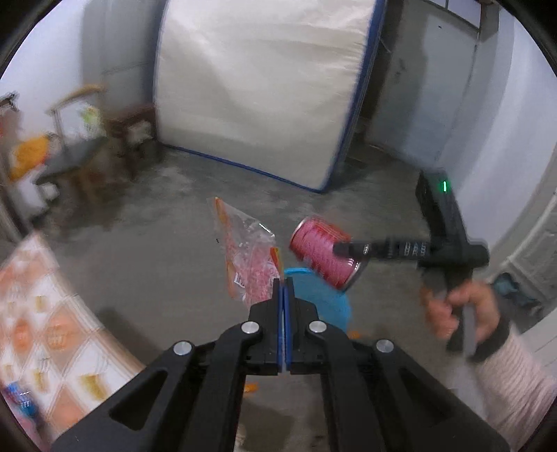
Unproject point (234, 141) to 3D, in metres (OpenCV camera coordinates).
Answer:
(-0.275, -0.578, 1.220)

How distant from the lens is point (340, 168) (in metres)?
1.529

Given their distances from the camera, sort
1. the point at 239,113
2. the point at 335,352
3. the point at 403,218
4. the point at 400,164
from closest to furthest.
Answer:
the point at 335,352, the point at 239,113, the point at 403,218, the point at 400,164

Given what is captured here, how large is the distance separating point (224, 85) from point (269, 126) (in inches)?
15.46

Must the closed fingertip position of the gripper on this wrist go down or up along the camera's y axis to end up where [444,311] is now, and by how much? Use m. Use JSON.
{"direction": "down", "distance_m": 0.048}

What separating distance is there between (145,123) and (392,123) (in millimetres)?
2217

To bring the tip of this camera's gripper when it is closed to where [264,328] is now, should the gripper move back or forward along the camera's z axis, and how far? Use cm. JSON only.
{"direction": "back", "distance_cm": 4.8}

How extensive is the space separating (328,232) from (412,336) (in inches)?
31.95

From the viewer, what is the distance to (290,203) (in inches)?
44.98

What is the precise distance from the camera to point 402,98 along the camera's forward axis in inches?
61.86

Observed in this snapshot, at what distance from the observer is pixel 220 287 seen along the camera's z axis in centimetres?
76.5

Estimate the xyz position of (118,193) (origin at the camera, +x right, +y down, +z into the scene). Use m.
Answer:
(-0.989, -0.252, 1.029)

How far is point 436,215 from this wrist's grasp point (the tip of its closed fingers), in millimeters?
171

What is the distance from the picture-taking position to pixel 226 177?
1240mm

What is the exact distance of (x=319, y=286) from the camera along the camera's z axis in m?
0.613

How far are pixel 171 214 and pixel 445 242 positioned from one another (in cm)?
108.5

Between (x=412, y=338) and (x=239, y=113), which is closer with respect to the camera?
(x=412, y=338)

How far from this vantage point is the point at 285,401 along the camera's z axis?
0.510 m

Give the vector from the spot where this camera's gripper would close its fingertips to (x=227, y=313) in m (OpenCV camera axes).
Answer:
(-0.178, 0.244, 0.569)

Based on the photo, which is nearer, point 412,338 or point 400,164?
point 412,338

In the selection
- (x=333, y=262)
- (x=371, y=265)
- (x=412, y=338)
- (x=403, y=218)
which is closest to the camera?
(x=333, y=262)

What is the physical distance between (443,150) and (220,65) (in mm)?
2253

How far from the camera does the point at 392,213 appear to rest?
48.95 inches

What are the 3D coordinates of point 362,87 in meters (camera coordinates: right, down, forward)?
(0.419, -0.735, 0.824)

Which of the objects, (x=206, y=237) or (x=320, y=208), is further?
(x=320, y=208)

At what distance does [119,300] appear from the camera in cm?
63.9

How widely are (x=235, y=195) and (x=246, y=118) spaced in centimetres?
46.4
